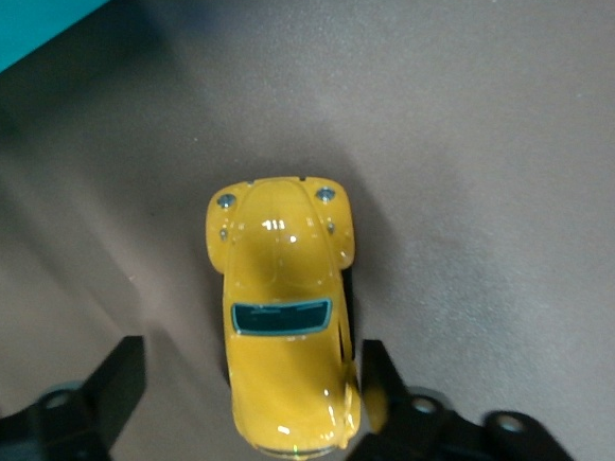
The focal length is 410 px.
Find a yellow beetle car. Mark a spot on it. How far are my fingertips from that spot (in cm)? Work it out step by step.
Where the fingertips would meet: at (253, 366), depth ≈ 16.4 cm
Yellow beetle car: at (279, 233), depth ≈ 12.7 cm
Forward = object depth − fingertip depth = 12.7 − 16.4 = -3.7 cm
Right of the fingertips ≈ 1.0 cm
Down from the fingertips ≈ -5.5 cm
Total distance = √(forward² + right² + down²) = √((-3.7)² + 1.0² + (-5.5)²) = 6.7 cm
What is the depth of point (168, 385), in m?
0.17
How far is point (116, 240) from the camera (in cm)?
15.3
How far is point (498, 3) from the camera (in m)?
0.12
